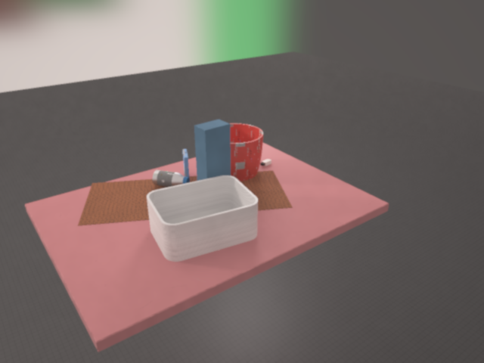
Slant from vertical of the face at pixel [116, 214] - 90°
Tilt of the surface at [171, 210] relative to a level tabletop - 90°
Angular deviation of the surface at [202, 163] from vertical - 0°
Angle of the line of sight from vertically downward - 63°
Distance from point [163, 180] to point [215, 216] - 37.9 cm
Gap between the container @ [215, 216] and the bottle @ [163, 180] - 14.3 cm
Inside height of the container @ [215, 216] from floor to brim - 9.8 cm
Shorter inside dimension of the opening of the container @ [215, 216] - 17.5 cm
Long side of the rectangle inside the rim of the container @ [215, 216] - 24.2 cm
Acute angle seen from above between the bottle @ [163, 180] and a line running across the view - 16°
